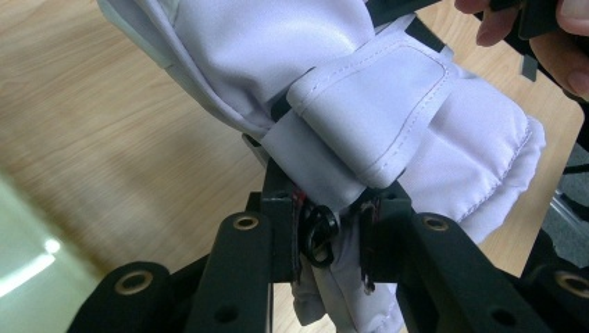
> From the camera, how far is the spot at pixel 454,175? Answer in centimetres. Number only.
10.0
> Tell me which of the spot at pixel 425,247 and the spot at pixel 100,147 sits nearer to the lens.
spot at pixel 425,247
> Now determine: the spot at pixel 153,210 or the spot at pixel 256,199, which is farther from the camera?
spot at pixel 153,210
> Can you tell me which is farther away, the spot at pixel 203,221 or the spot at pixel 441,82?
spot at pixel 203,221
> Between the spot at pixel 153,210 and the spot at pixel 454,175, how far is it? Answer in centimetres. Number only.
19.6
